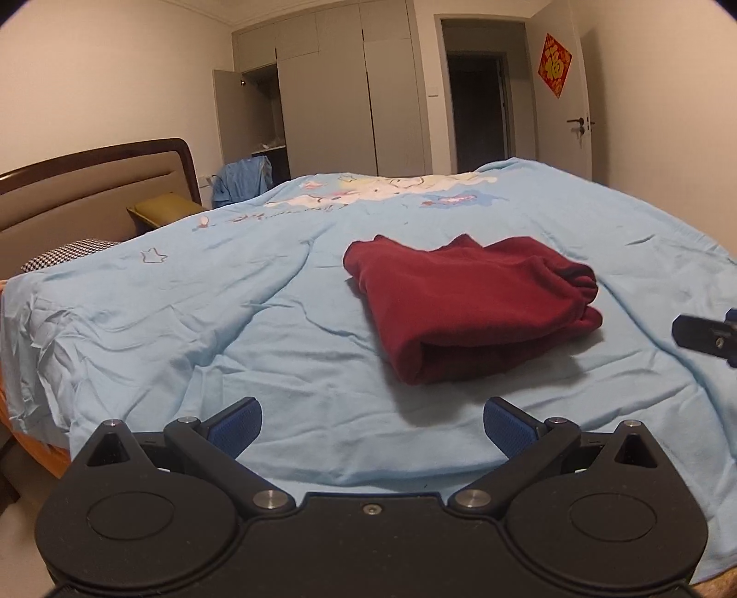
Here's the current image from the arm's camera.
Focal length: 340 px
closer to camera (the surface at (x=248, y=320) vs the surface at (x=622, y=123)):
The surface at (x=248, y=320)
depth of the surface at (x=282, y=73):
2.61 meters
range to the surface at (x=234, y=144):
2.80 meters
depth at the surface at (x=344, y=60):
2.49 meters
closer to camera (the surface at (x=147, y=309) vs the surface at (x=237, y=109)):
The surface at (x=147, y=309)
